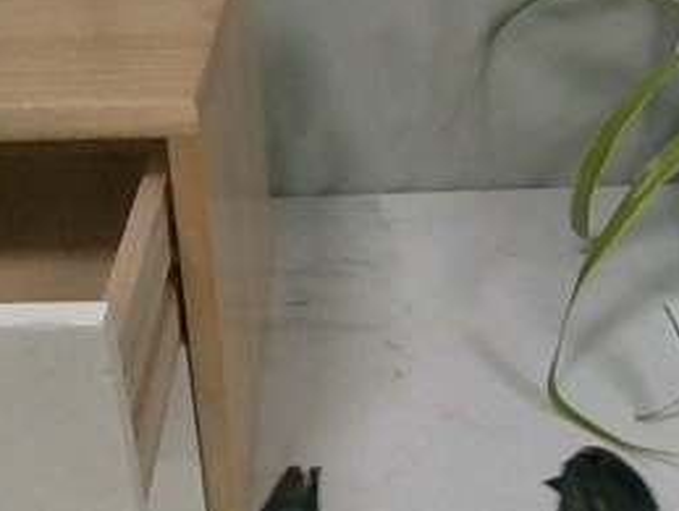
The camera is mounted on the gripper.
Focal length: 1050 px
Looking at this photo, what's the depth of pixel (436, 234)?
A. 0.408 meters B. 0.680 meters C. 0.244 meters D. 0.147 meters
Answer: B
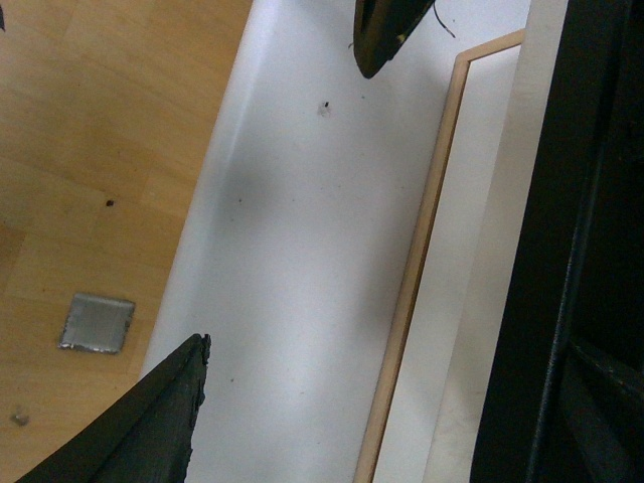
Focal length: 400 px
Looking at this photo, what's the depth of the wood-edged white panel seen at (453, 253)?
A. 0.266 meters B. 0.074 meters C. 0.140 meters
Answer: A
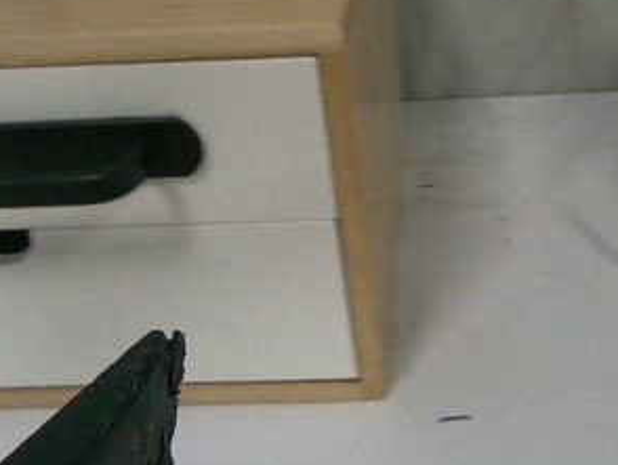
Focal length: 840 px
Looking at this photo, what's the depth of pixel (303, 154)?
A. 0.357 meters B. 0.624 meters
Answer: A
